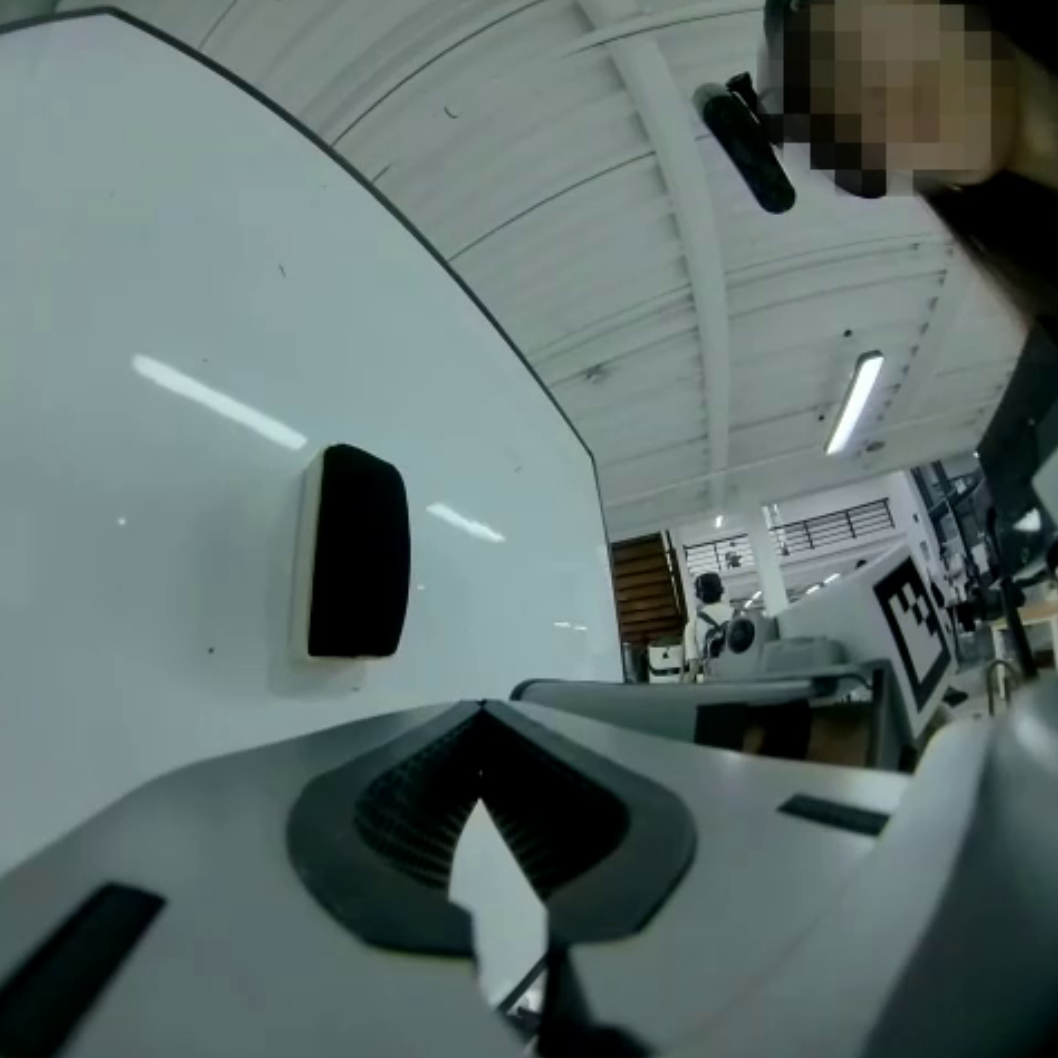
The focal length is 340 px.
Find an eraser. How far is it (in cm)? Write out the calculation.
Position in the image: (358, 552)
Edge pixels: (295, 551), (408, 558)
Span in the image = sqrt((408 - 295)^2 + (558 - 551)^2) = 113 px
True span: about 6.2 cm
Depth = focal length * true span / span in the image = 340 * 6.2 / 113 = 18.7 cm
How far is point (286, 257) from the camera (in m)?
0.184
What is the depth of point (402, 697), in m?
0.204
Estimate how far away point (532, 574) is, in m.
0.402
